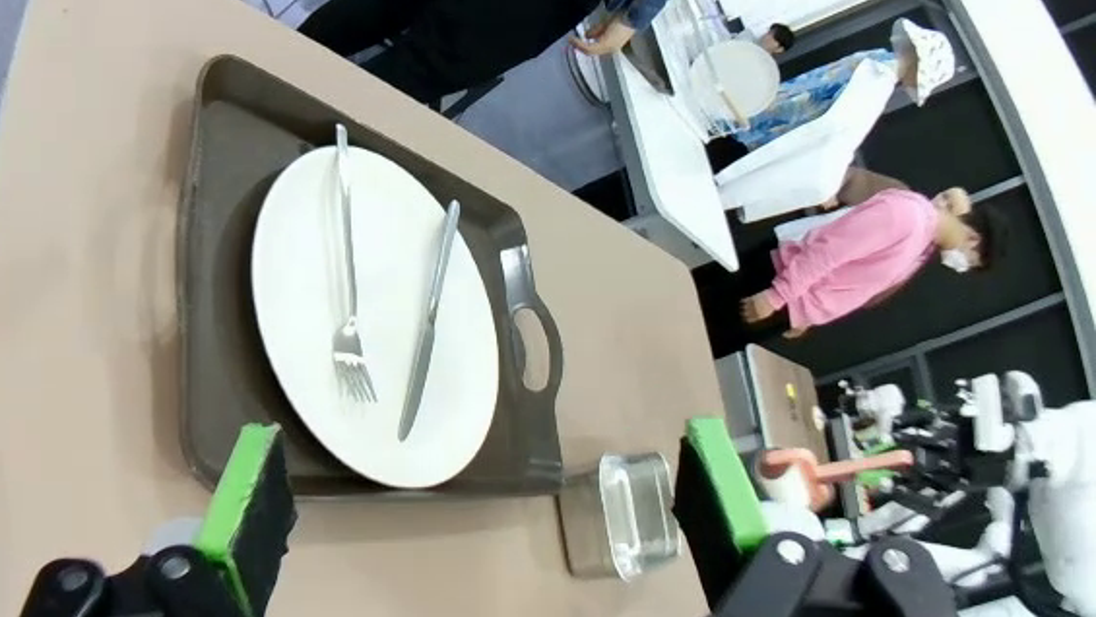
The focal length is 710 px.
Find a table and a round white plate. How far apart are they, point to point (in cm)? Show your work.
Table: at (70, 253), depth ≈ 33.3 cm
Round white plate: at (388, 270), depth ≈ 53.0 cm
Difference across the image ≈ 15.0 cm
Depth difference = 53.0 − 33.3 = 19.7 cm
Straight-line distance = √(difference across the image² + depth difference²) = √(15.0² + 19.7²) = 24.8 cm
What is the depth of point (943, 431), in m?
0.613
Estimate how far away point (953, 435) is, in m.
0.587
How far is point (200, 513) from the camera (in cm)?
34.4
